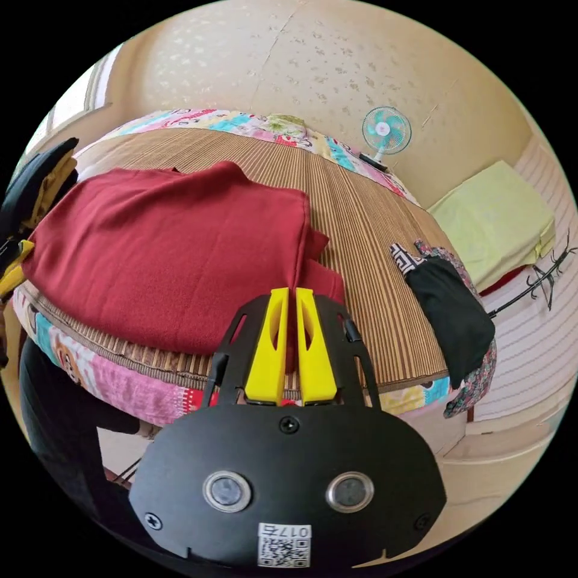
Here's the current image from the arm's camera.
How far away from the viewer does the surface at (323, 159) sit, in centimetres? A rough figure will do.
approximately 64 centimetres
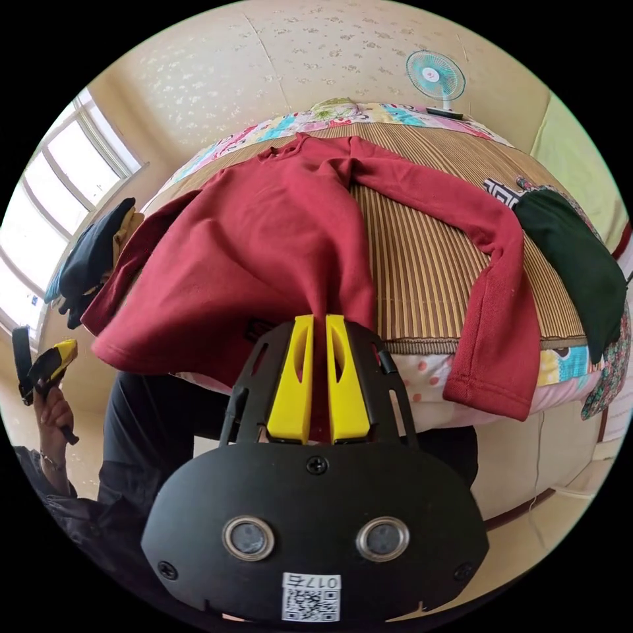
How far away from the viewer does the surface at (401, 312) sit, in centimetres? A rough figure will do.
approximately 18 centimetres
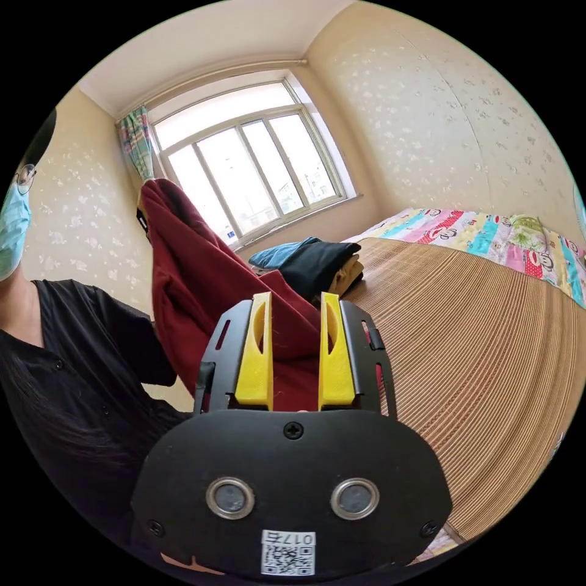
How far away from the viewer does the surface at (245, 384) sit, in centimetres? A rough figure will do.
approximately 6 centimetres
